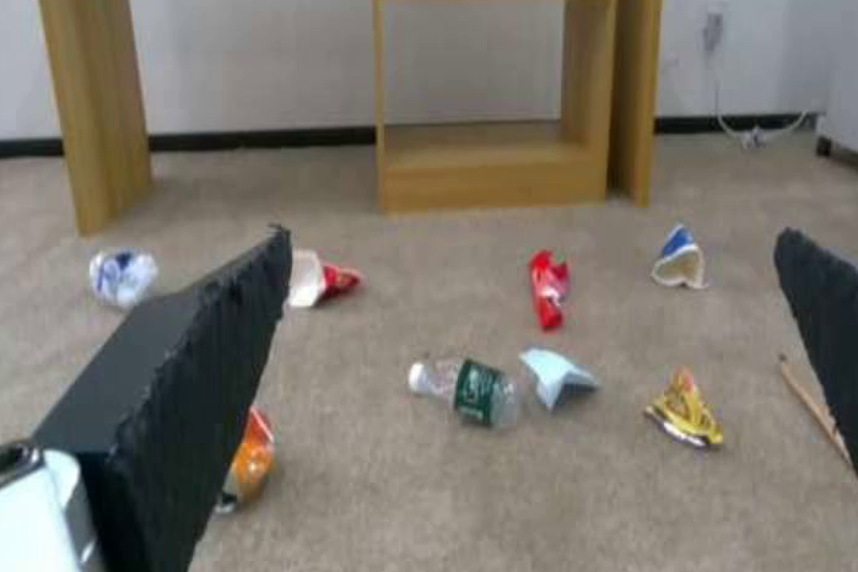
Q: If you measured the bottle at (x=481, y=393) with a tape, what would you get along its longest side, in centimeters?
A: Around 16.7 cm
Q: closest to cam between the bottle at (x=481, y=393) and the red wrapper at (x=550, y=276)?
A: The bottle
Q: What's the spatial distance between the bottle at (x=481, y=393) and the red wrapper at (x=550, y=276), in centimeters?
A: Around 36.2 cm
